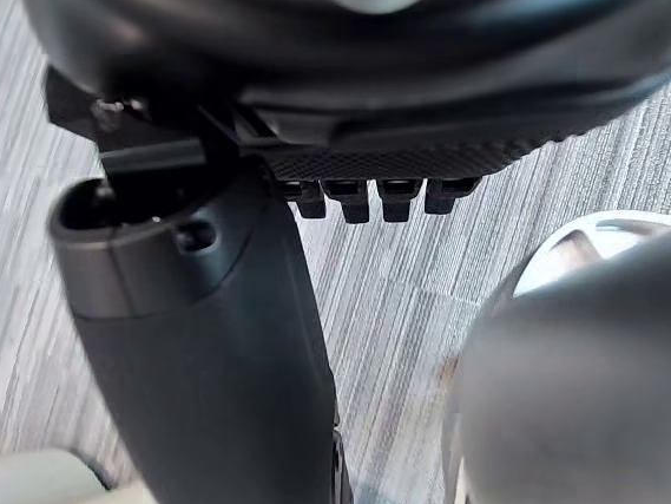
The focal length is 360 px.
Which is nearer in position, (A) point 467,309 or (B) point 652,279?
(B) point 652,279

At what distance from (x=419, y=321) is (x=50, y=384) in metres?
0.961

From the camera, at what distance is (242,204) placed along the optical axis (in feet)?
0.159

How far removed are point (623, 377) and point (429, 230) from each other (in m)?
0.569

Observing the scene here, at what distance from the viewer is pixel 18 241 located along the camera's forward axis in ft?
3.615

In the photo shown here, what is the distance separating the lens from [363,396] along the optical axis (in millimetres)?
655

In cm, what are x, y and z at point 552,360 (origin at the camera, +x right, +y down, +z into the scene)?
(7.1, 3.5, 11.1)

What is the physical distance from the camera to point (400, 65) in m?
0.041

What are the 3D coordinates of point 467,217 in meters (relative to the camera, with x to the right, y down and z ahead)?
(0.236, -0.061, 0.623)

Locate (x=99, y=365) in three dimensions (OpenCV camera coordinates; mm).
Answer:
(-29, 14, 46)

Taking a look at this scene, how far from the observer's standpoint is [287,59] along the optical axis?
0.136 ft

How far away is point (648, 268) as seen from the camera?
10.4 cm

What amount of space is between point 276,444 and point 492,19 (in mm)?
61

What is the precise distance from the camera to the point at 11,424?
0.997 meters

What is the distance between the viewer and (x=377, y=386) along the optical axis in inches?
25.38

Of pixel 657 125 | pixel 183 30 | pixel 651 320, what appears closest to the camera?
pixel 183 30

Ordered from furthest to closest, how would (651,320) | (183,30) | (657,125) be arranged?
1. (657,125)
2. (651,320)
3. (183,30)

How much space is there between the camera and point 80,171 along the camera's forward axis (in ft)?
3.333

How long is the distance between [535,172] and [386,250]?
0.932ft

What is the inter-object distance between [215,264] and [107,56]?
27mm

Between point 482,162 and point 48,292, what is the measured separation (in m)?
1.236

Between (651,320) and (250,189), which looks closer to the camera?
(250,189)

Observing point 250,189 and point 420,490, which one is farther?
point 420,490
